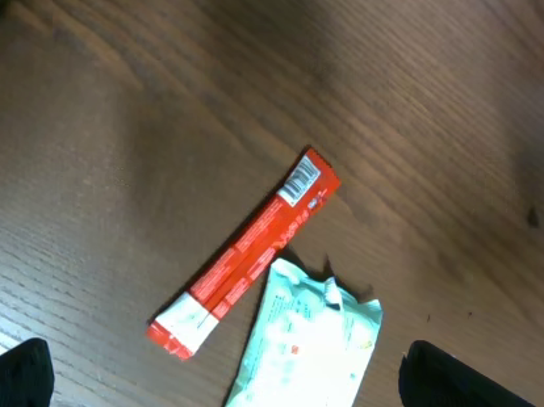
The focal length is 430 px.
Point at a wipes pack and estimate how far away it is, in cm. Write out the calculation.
Pixel: (316, 330)
Opposite edges: (244, 353), (356, 392)
Span in pixels = sqrt((356 - 244)**2 + (392 - 353)**2) = 119 px
Actual span ~ 7.2 cm
Depth = focal length * actual span / span in pixels = 430 * 7.2 / 119 = 26.0 cm
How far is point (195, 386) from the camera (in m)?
0.268
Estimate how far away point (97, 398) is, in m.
0.252
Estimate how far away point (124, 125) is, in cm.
25.4
